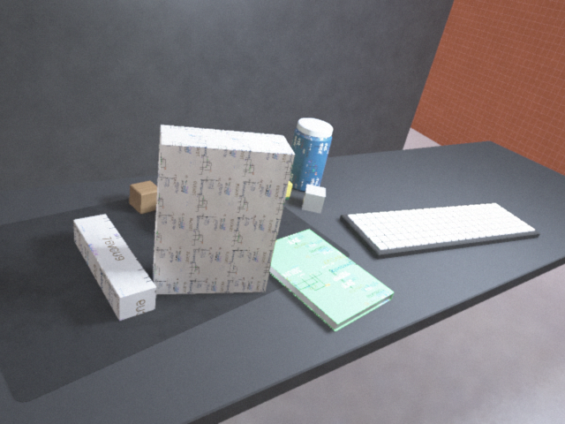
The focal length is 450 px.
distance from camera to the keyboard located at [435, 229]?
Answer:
0.874 meters
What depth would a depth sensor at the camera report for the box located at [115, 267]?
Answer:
0.574 meters
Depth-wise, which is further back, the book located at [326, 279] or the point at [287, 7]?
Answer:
The point at [287, 7]
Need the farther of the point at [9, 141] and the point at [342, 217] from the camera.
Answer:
The point at [9, 141]
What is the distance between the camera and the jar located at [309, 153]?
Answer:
0.894 meters
